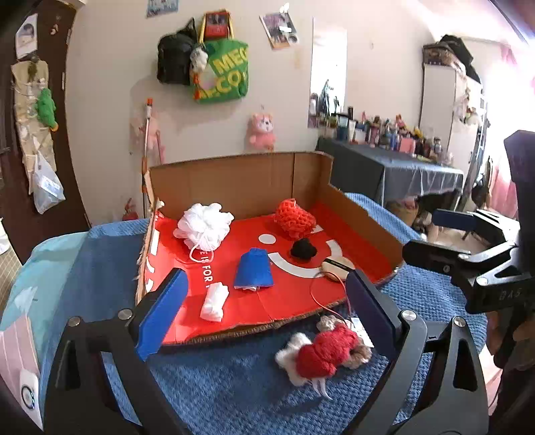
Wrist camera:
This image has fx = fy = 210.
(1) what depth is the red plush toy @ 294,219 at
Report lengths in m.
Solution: Roughly 0.368 m
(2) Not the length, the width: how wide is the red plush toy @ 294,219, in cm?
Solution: Roughly 5.3 cm
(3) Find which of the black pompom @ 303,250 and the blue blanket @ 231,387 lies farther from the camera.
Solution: The black pompom
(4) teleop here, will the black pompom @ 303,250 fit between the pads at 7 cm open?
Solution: Yes
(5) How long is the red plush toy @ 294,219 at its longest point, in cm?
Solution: Roughly 7.8 cm
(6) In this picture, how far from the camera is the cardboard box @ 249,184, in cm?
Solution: Roughly 40.0 cm
